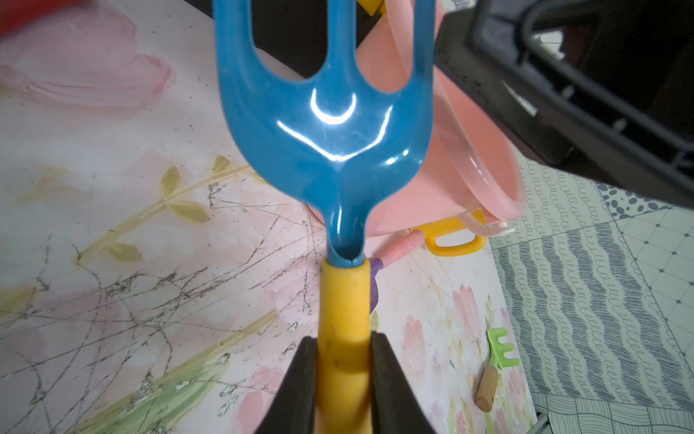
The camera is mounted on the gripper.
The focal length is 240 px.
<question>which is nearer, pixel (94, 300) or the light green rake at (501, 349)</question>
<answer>pixel (94, 300)</answer>
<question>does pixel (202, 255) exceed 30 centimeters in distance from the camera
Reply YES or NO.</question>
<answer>NO</answer>
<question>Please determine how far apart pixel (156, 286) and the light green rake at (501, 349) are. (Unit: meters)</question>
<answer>0.605 meters</answer>
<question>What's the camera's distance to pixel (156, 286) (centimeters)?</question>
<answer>17.2 centimeters</answer>
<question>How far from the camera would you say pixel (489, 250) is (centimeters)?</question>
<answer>69.3 centimeters</answer>
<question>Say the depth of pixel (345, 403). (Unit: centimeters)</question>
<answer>7.6 centimeters</answer>
